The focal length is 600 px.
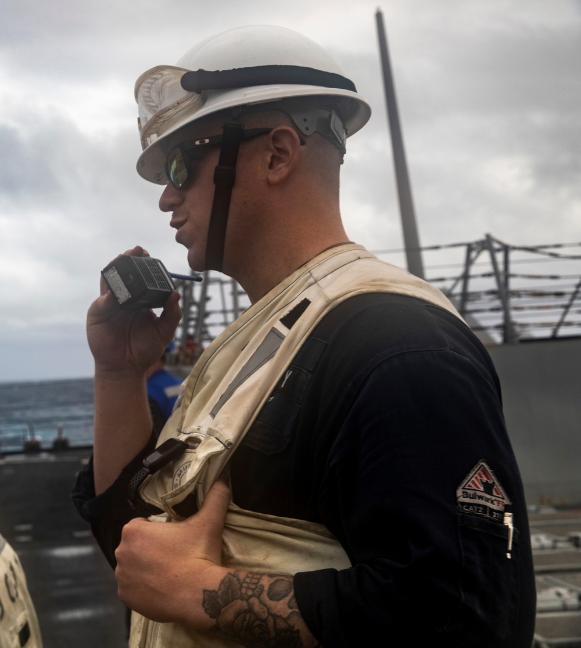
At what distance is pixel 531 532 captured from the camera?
6.95 metres

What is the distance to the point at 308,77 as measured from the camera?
1.65 metres

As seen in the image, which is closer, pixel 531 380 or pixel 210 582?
pixel 210 582

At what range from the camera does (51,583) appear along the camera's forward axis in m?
6.36

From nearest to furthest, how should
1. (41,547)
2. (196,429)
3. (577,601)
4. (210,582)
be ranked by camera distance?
(210,582) < (196,429) < (577,601) < (41,547)

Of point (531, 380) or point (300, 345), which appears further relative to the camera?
point (531, 380)

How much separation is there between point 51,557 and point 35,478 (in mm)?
5115

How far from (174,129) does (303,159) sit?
0.36 m

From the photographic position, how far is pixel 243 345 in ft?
5.06

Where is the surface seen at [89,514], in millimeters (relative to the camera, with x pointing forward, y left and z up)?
(1824, 615, -581)

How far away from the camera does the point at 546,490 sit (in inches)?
344

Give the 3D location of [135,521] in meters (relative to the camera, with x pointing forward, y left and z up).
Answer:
(1.32, 0.34, -0.44)

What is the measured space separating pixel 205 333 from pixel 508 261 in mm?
5041

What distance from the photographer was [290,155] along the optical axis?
5.25ft

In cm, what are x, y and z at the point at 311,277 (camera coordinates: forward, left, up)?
(146, -5, 11)

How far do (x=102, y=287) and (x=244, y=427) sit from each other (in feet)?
3.00

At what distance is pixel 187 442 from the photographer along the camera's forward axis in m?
1.39

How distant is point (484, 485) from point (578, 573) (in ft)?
19.0

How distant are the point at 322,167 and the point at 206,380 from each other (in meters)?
0.68

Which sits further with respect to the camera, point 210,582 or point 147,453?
point 147,453

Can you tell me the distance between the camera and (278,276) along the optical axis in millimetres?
1644

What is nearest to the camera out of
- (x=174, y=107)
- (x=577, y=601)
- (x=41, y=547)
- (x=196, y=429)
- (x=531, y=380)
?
(x=196, y=429)

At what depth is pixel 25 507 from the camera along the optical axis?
956cm
